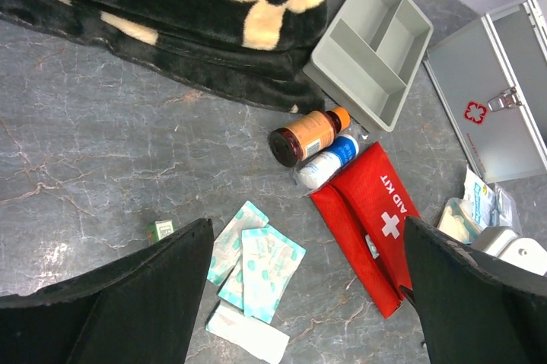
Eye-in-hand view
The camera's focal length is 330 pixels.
### State the lateral offset of the red first-aid pouch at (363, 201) with respect to the gripper tips.
Maybe 0.067 metres right.

### How far ahead of the fingertips is the red first-aid pouch, measured along the gripper's pointing direction?
That'd be 0.158 metres.

